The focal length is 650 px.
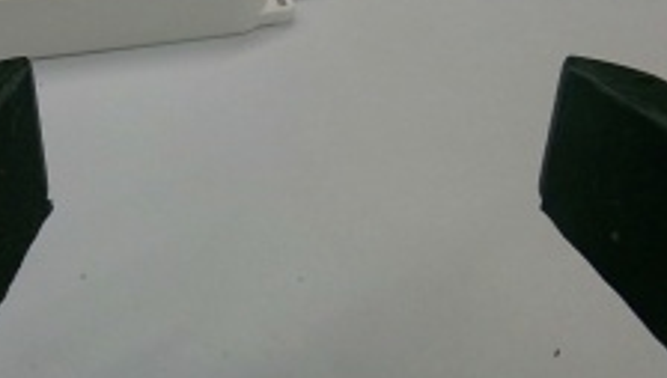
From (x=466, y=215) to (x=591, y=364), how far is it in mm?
56

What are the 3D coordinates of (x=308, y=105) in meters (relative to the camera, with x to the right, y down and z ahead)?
(-0.010, -0.033, 0.251)

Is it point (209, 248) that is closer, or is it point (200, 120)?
point (209, 248)

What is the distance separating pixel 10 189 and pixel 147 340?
10.1 cm

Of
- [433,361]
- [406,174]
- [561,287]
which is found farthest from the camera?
[406,174]

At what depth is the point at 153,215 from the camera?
0.677 feet

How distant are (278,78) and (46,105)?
3.66 inches

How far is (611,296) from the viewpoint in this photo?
0.204m

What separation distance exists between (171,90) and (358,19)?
0.097 meters

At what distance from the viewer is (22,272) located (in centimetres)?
18.7

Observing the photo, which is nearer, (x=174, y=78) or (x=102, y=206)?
(x=102, y=206)

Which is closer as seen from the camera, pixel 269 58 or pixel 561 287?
pixel 561 287

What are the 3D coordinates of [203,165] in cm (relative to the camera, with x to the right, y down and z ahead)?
(-4.6, -0.8, 22.4)

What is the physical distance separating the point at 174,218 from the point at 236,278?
0.031 metres

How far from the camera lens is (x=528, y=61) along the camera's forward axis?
28.3 cm

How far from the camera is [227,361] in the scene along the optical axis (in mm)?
175

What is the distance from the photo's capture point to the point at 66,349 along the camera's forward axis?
17.2cm

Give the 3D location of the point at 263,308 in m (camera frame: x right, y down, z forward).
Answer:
(-0.021, 0.034, 0.188)

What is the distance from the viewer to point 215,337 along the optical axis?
0.180m

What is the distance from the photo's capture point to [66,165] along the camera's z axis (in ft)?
0.714

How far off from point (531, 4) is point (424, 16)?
5.5 centimetres

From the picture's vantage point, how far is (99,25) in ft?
0.829

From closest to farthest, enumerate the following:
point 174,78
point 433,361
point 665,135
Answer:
point 665,135
point 433,361
point 174,78
